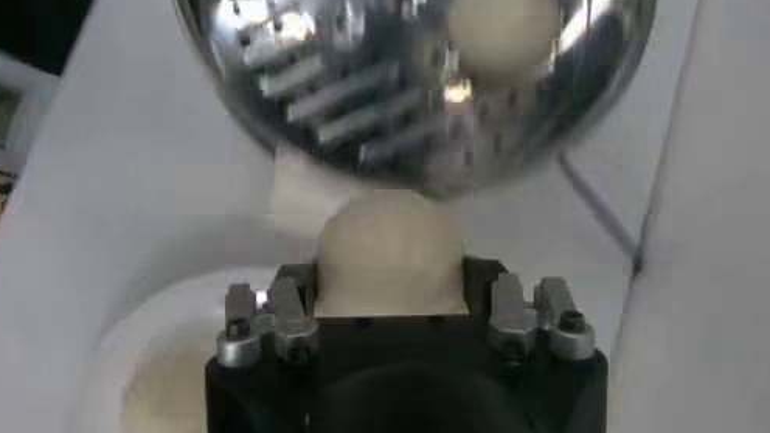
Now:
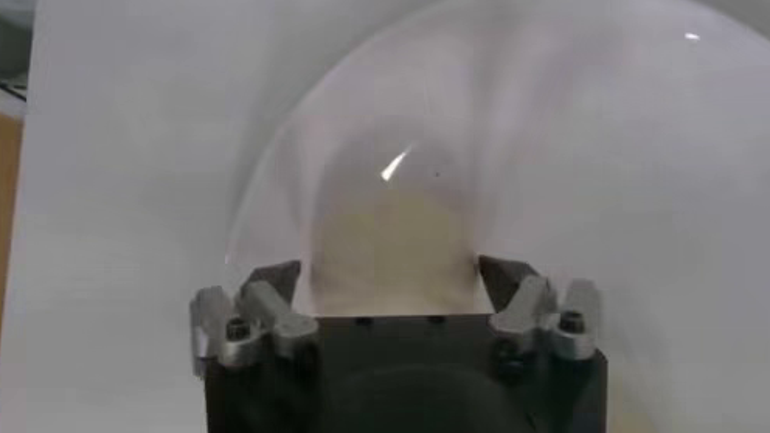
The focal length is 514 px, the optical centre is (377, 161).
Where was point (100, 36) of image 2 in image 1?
[42, 228]
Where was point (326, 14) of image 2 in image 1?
[176, 249]
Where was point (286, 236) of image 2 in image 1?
[115, 374]
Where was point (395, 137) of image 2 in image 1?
[191, 330]
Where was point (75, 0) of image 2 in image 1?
[33, 204]
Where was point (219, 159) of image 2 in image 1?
[92, 316]
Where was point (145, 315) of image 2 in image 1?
[19, 400]
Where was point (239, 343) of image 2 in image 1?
on the gripper
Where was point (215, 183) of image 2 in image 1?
[85, 330]
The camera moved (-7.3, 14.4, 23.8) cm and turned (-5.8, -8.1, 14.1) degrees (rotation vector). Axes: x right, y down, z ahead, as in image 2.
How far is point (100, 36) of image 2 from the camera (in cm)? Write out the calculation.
Match in image 1: (42, 228)
Lens distortion: small
With the camera's turn undone = (42, 228) rotated by (5.8, 8.1, -14.1) degrees = (158, 237)
Disparity in y = 237 - 36 = 201 px
Pixels from centre = 237 - 161 = 76 px
Depth = (focal length * move down - pixels from centre * move ahead) / disparity = (514 * 14.4 - 76 * 23.8) / 201 = (7401.6 - 1808.8) / 201 = 5592.8 / 201 = 27.8 cm
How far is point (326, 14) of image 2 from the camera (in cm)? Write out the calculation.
Match in image 1: (176, 249)
Lens distortion: small
With the camera's turn undone = (176, 249) rotated by (5.8, 8.1, -14.1) degrees = (277, 229)
Disparity in y = 229 - 14 = 215 px
Pixels from centre = 229 - 161 = 68 px
Depth = (focal length * move down - pixels from centre * move ahead) / disparity = (514 * 14.4 - 68 * 23.8) / 215 = (7401.6 - 1618.4) / 215 = 5783.2 / 215 = 26.9 cm
